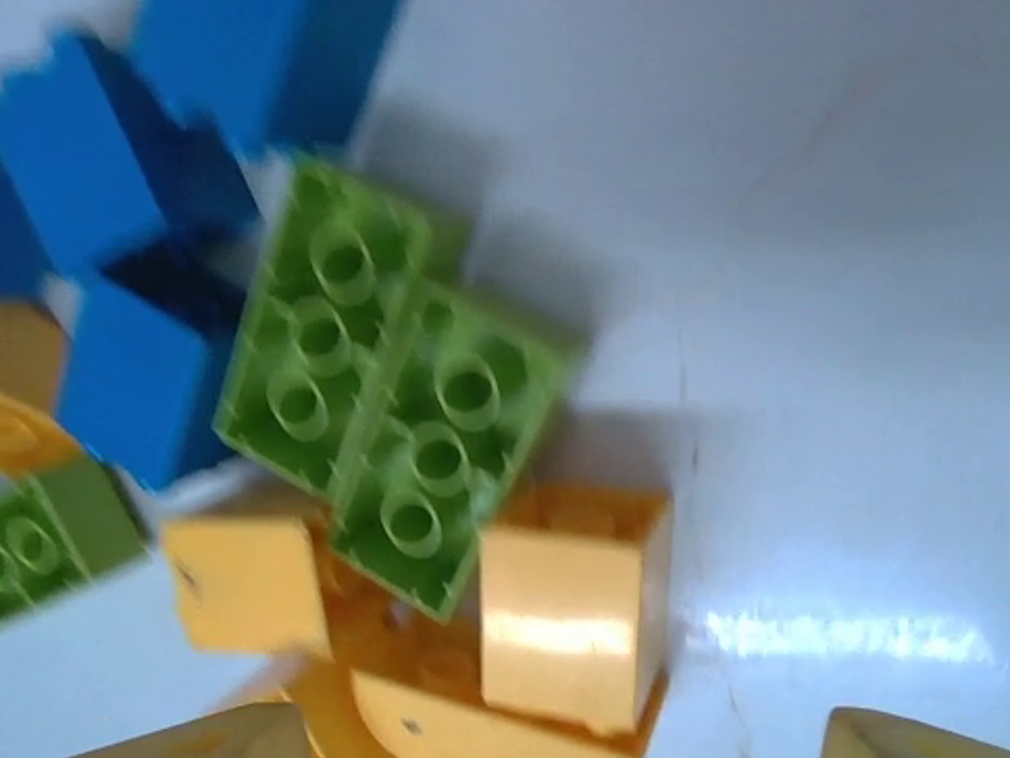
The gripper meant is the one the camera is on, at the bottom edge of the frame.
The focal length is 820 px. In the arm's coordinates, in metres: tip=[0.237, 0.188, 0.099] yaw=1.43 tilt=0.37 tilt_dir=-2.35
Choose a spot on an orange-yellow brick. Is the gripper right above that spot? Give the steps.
Orange-yellow brick: at (569, 611)
Spot straight below the gripper: (668, 547)
Error right in the image ≈ -0.017 m
Error up in the image ≈ -0.010 m
Image right, in the arm's axes = (cos(yaw), sin(yaw)) = (cos(1.43), sin(1.43)) = (0.140, 0.990)
Image up, in the arm's axes = (-sin(yaw), cos(yaw)) = (-0.990, 0.140)
Move = error right × image right + error up × image up = -0.017 × (0.140, 0.990) + (-0.010) × (-0.990, 0.140) = (0.008, -0.018) m
Goal = tip + move = (0.237, 0.188) + (0.008, -0.018) = (0.245, 0.170) m
Distance to move = √(0.008² + (-0.018)²) = 0.01970 m
Lined up (within 0.02 m)? 0.01970 < 0.02, so yes
